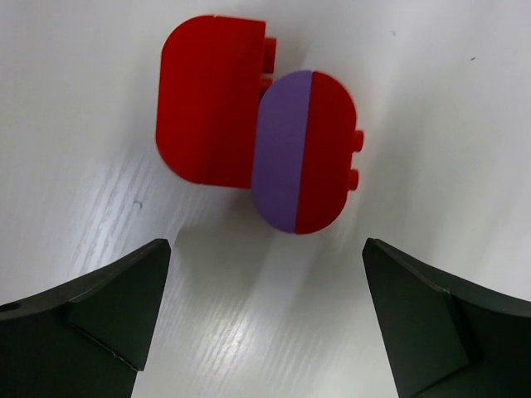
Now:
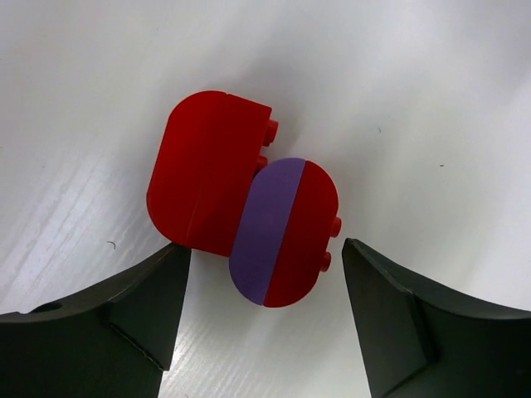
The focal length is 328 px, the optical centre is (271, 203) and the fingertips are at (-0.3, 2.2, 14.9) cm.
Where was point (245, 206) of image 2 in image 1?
[256, 133]
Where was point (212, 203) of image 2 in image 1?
[222, 135]
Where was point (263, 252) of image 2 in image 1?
[284, 178]
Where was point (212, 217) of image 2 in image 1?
[225, 150]
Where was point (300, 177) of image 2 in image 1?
[310, 90]
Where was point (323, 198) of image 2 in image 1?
[339, 110]
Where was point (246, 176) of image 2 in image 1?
[252, 100]
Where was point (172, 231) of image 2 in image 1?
[188, 171]
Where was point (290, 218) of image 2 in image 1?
[306, 137]
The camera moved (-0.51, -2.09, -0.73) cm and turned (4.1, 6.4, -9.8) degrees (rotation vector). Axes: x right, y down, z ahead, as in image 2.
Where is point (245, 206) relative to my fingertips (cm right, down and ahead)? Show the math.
Same point in image 1: (256, 133)
Lens distortion: small
With the camera's turn undone = (256, 133) rotated by (-4.1, -6.4, 9.8) degrees = (230, 152)
Shift in y = 152 - 206 = -54 px
Pixels from centre = 152 - 203 = -51 px
Depth = (focal length × move down - pixels from centre × move ahead) / shift = (328 × (-2.09) - (-51) × (-0.73)) / (-54) = (-685.52 - 37.23) / (-54) = -722.75 / (-54) = 13.4 cm
Right of the camera = (x - centre x) × depth / focal length = (245 - 271) × 13.4 / 328 = -1.1 cm
Down from the camera = (y - centre y) × depth / focal length = (206 - 203) × 13.4 / 328 = 0.1 cm
Offset = (right, down, depth) - fingertips = (-1.1, 0.1, 13.4) - (-0.3, 2.2, 14.9) = (-0.8, -2.1, -1.5) cm
Between the fingers? no
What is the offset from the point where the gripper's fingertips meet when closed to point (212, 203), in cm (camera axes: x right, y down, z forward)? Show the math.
Same point in image 1: (222, 135)
Lens distortion: small
With the camera's turn undone = (222, 135) rotated by (-4.1, -6.4, 9.8) degrees = (195, 147)
Shift in y = 147 - 203 = -56 px
Pixels from centre = 147 - 203 = -56 px
Depth = (focal length × move down - pixels from centre × move ahead) / shift = (328 × (-2.09) - (-56) × (-0.73)) / (-56) = (-685.52 - 40.88) / (-56) = -726.4 / (-56) = 13.0 cm
Right of the camera = (x - centre x) × depth / focal length = (212 - 271) × 13.0 / 328 = -2.3 cm
Down from the camera = (y - centre y) × depth / focal length = (203 - 203) × 13.0 / 328 = 0.0 cm
Offset = (right, down, depth) - fingertips = (-2.3, 0.0, 13.0) - (-0.3, 2.2, 14.9) = (-2.0, -2.2, -1.9) cm
Between the fingers? no
